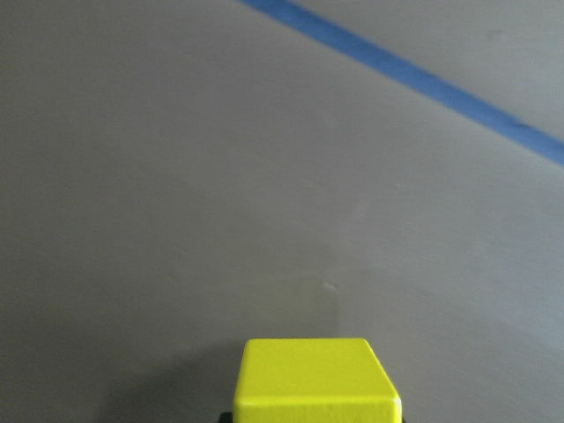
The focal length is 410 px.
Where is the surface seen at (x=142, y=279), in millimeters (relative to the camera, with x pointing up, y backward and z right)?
(-28, -172, -59)

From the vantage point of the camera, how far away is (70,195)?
16.8 centimetres

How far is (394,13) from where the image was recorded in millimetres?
174

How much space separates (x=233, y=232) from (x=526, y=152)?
5.28 inches

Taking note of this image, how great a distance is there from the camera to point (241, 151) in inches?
6.79

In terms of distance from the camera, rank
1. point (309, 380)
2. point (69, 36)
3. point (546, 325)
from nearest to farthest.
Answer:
point (309, 380), point (69, 36), point (546, 325)

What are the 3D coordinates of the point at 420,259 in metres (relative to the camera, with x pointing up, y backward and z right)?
(-0.020, -0.181, 0.061)

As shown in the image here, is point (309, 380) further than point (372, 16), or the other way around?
point (372, 16)

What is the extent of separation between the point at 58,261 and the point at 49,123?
2.22 inches

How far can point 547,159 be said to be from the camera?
18.3cm

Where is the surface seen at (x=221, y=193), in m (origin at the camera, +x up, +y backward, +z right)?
(0.009, -0.173, -0.026)

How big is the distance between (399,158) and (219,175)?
78 mm

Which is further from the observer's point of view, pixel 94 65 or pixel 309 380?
pixel 94 65

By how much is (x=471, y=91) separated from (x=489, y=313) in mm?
99

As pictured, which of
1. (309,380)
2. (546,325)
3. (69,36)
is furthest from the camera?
(546,325)

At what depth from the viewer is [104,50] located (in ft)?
0.545

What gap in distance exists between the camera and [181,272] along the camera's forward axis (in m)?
0.173

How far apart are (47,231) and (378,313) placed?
0.474 ft

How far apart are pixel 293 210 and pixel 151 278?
6.7 centimetres

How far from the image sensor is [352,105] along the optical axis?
0.175 m

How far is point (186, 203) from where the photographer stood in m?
0.172

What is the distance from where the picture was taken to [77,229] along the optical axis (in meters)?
0.169
